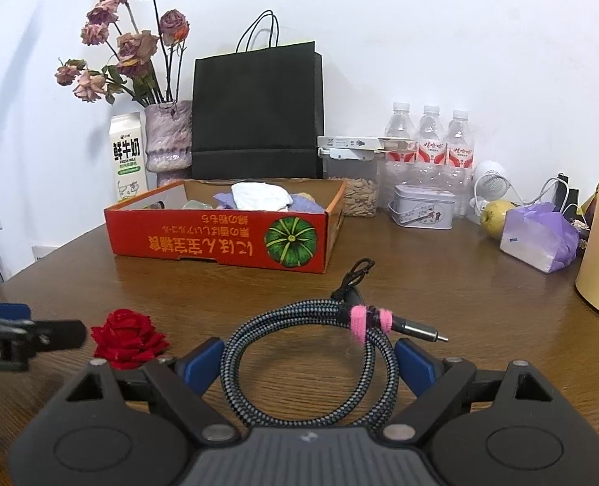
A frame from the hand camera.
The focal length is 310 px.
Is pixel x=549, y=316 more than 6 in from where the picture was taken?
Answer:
Yes
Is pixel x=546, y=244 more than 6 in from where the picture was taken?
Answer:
Yes
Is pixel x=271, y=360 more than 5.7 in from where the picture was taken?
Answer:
Yes
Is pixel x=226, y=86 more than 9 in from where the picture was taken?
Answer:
Yes
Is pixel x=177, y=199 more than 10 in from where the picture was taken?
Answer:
Yes
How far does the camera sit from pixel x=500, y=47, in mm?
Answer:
459 mm
